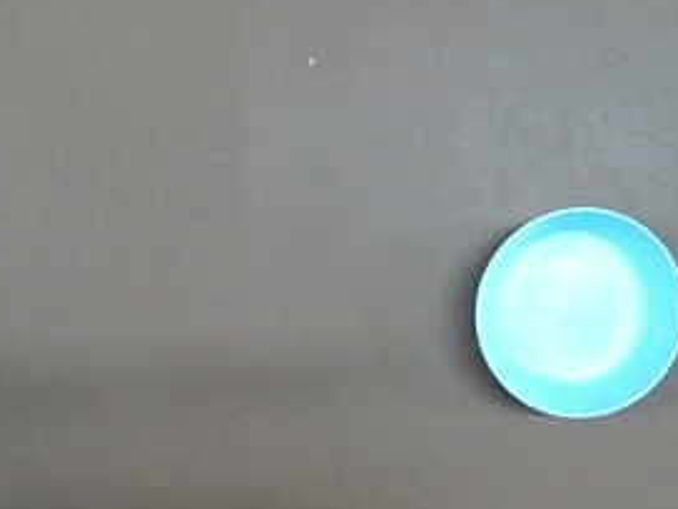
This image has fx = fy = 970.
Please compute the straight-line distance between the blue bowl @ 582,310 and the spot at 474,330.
~7 centimetres

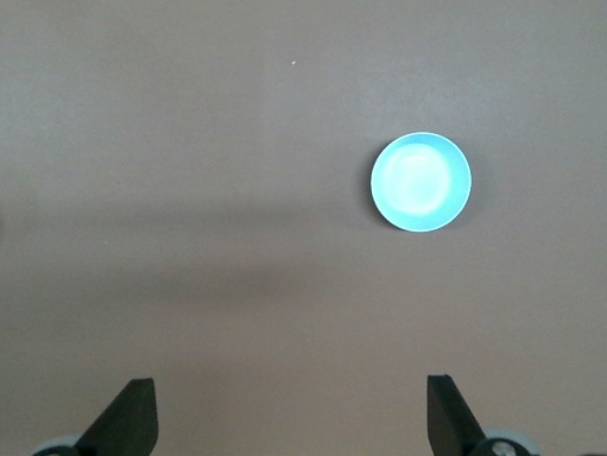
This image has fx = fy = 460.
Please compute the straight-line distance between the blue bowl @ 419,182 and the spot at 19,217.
~54 centimetres

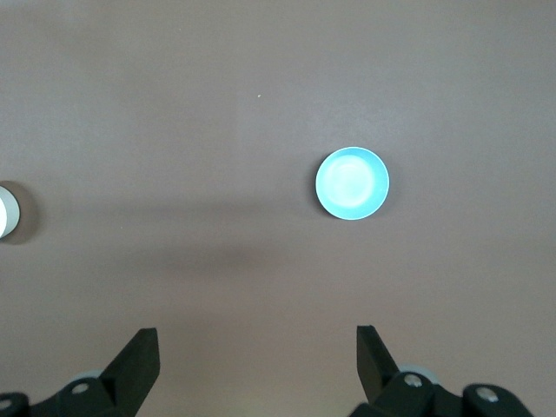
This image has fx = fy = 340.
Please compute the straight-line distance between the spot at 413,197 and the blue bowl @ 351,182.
~11 centimetres

